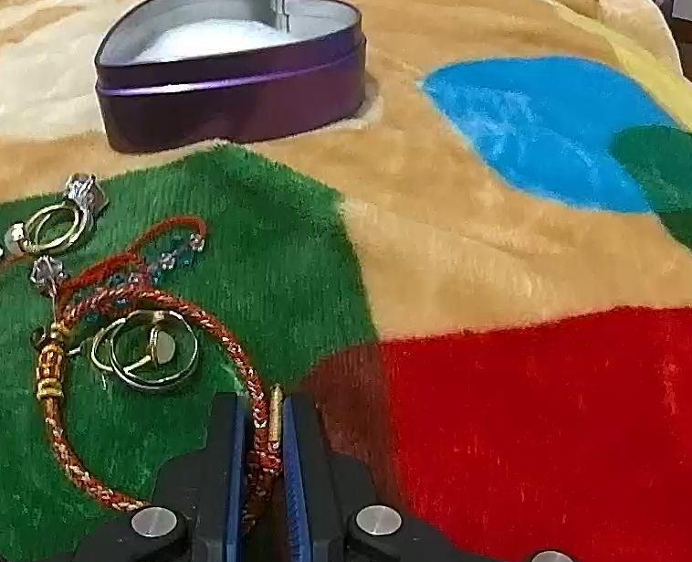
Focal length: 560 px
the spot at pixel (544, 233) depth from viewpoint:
15.2 cm.
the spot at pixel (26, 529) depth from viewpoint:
9.6 cm.
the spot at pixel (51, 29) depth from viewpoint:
26.7 cm.
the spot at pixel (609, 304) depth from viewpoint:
13.2 cm.
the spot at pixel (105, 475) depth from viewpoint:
10.8 cm.
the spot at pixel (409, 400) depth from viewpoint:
12.0 cm.
